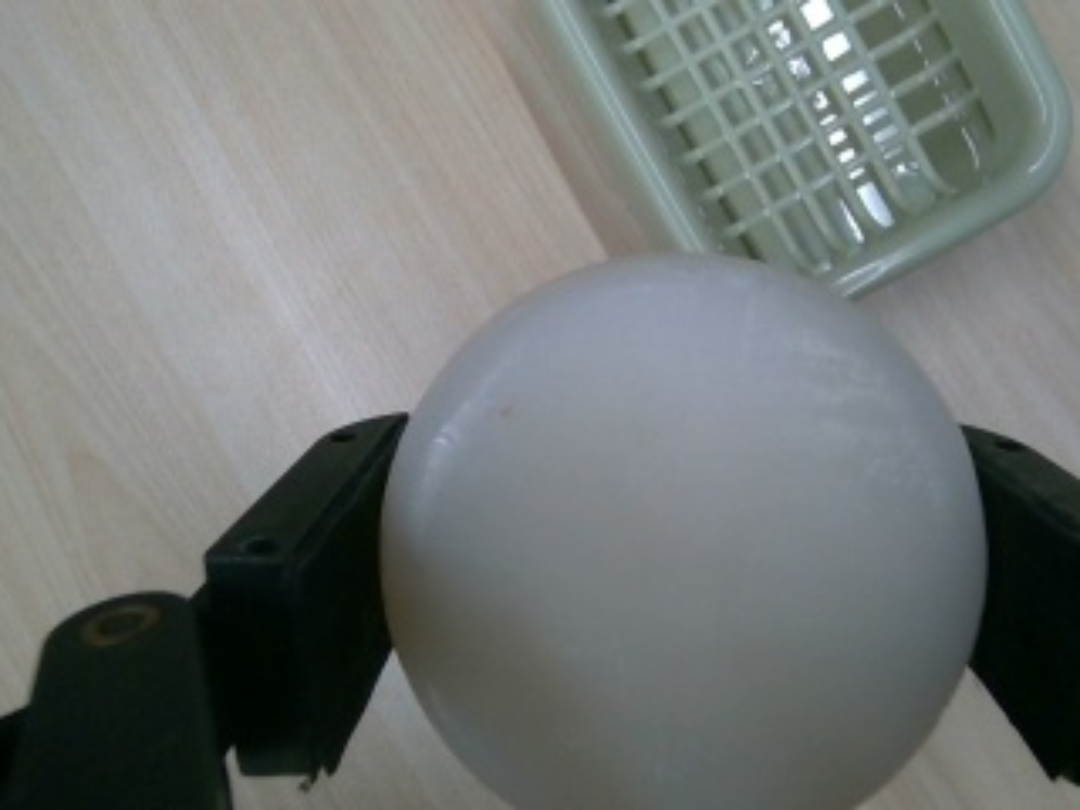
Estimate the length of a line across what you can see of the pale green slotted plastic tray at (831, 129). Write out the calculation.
Real span ≈ 9.0 cm
Opposite edges: (609, 148), (1064, 148)
Span in the image = 1064 - 609 = 455 px
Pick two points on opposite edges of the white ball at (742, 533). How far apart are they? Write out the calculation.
Real span ≈ 6.2 cm
Opposite edges: (386, 533), (980, 533)
Span in the image = 980 - 386 = 594 px
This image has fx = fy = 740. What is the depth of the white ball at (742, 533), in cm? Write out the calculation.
Distance from the camera = focal length · real span / span in the image = 740 · 6.2 / 594 = 7.7 cm
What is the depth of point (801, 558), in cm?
7.1
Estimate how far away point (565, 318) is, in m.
0.07
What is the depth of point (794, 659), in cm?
7.2
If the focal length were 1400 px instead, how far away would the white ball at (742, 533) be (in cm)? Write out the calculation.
Distance from the camera = focal length · real span / span in the image = 1400 · 6.2 / 594 = 14.6 cm
